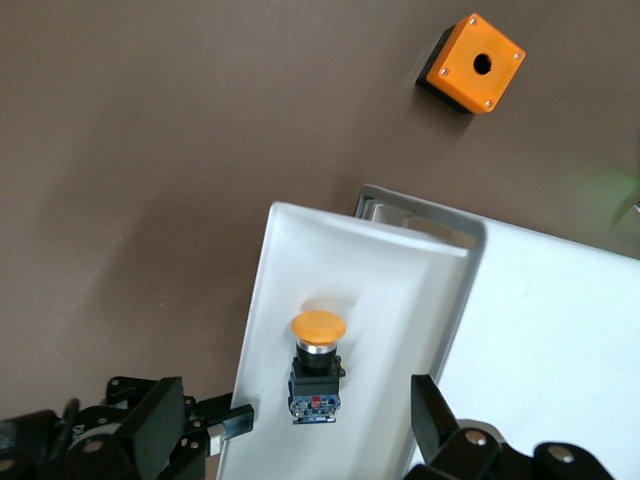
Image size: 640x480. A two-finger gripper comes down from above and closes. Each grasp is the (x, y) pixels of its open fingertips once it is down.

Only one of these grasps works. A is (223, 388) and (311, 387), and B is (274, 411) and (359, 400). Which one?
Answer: B

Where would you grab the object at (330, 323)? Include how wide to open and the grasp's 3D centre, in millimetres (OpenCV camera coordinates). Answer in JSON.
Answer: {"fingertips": [[275, 368], [358, 370]], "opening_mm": 63, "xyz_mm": [-4, 97, 292]}

